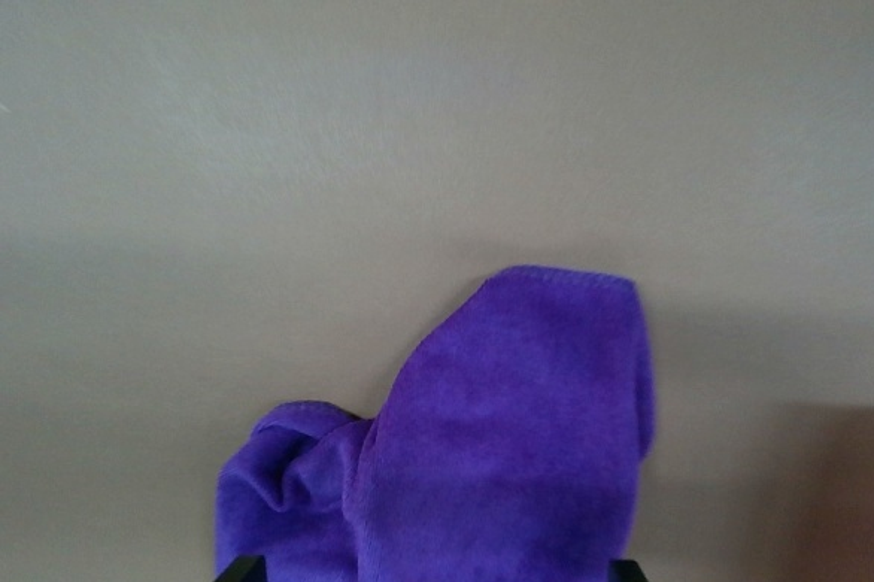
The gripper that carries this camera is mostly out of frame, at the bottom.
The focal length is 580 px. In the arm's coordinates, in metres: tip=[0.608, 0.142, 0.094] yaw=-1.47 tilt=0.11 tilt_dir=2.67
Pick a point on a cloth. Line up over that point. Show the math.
Cloth: pixel (454, 476)
Where the gripper would land: (463, 466)
Offset right in the picture ~ -0.003 m
Offset up in the picture ~ -0.005 m
Picture right, in the arm's axes = (cos(yaw), sin(yaw)) = (cos(-1.47), sin(-1.47)) = (0.101, -0.995)
Picture up, in the arm's axes = (-sin(yaw), cos(yaw)) = (0.995, 0.101)
Move = offset right * picture right + offset up * picture up = -0.003 * (0.101, -0.995) + (-0.005) * (0.995, 0.101) = (-0.005, 0.002) m
Goal = tip + move = (0.608, 0.142) + (-0.005, 0.002) = (0.603, 0.144) m
Length of the move = sqrt((-0.005)**2 + 0.002**2) = 0.005 m
Lined up before moving (within 0.02 m)? 0.005 < 0.02, so yes
